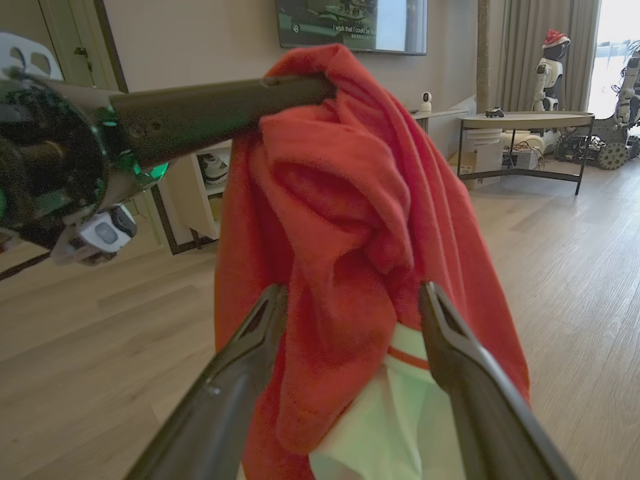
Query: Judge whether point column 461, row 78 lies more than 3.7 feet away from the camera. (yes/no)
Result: Yes.
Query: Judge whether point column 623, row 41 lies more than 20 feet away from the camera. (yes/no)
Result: No.
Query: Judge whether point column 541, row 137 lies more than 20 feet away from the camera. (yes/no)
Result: No.
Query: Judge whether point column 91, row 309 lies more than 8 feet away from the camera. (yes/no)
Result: No.
